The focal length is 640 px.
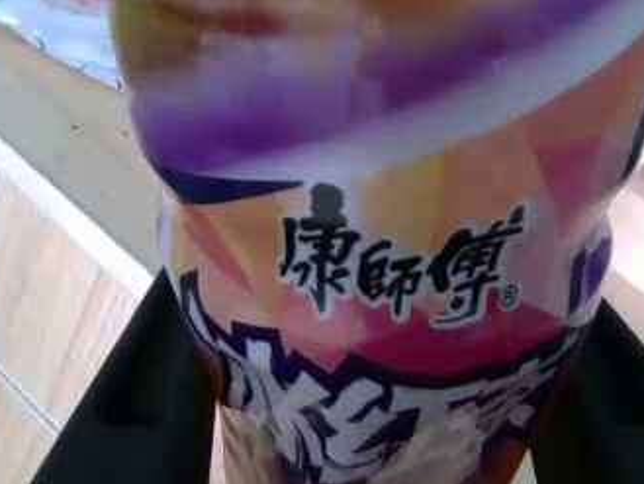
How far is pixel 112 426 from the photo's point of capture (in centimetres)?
8.1

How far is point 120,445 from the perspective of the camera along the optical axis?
0.078 m

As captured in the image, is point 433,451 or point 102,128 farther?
point 102,128

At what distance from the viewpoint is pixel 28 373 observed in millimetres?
370

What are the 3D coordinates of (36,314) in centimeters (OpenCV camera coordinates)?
(-15.5, 4.0, 34.9)

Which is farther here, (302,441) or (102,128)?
(102,128)

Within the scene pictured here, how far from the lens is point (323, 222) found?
2.62 inches

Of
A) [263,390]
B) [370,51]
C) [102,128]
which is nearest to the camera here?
[370,51]

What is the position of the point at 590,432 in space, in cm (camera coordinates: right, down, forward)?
(3.4, 2.4, 8.0)

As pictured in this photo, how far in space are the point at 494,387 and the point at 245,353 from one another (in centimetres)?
3.2

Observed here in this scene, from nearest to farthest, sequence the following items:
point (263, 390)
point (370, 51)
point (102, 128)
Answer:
point (370, 51) → point (263, 390) → point (102, 128)

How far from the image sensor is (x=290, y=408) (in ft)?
0.272

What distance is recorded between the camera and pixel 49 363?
1.172ft

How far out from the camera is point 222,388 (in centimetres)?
9.1

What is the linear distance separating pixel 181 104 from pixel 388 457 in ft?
0.171

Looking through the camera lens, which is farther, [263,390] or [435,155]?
[263,390]

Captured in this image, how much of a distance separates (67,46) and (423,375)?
0.450m

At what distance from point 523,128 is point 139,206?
363 millimetres

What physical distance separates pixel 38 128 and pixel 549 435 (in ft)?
1.306

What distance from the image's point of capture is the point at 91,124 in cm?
44.9

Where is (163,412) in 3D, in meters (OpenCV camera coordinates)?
(-0.021, 0.023, 0.085)

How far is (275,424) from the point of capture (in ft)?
0.284
